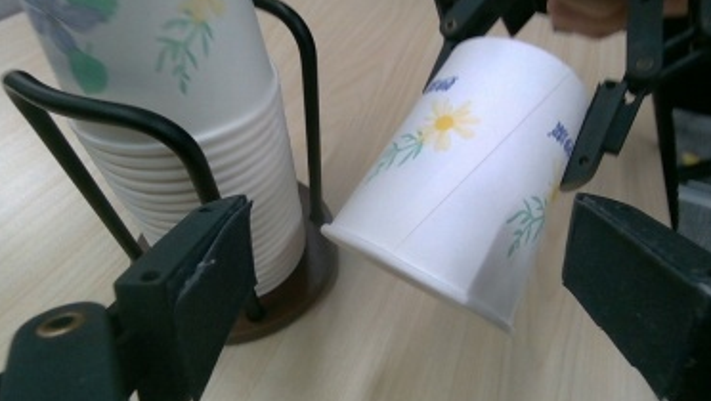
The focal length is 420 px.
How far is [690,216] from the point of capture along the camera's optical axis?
2.943ft

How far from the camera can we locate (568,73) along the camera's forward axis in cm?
12.4

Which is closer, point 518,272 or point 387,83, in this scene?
point 518,272

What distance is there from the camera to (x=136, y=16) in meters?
0.105

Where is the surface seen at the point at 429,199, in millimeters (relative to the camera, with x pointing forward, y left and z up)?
(111, -20, 0)

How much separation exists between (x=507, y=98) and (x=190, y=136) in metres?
0.092

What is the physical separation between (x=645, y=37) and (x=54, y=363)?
170 millimetres

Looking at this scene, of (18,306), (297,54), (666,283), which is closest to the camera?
(666,283)

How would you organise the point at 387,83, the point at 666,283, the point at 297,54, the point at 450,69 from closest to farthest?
the point at 666,283
the point at 450,69
the point at 387,83
the point at 297,54

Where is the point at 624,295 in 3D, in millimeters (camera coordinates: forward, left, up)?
(71, -47, -17)

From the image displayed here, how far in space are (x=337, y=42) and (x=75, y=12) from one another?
0.324 meters

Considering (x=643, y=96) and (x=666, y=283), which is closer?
(x=666, y=283)

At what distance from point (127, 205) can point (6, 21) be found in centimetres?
39.4

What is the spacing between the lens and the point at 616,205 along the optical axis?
0.259ft

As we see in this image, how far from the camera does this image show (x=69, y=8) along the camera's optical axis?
0.337 ft

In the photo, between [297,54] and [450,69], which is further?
[297,54]

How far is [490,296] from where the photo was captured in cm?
10.8

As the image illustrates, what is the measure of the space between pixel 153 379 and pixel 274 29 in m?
0.408

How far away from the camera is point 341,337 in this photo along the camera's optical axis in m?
0.206

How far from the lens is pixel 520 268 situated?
11.6 cm

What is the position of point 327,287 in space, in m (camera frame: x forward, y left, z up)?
(0.223, 0.015, -0.046)

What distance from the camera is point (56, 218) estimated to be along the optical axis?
0.816 ft
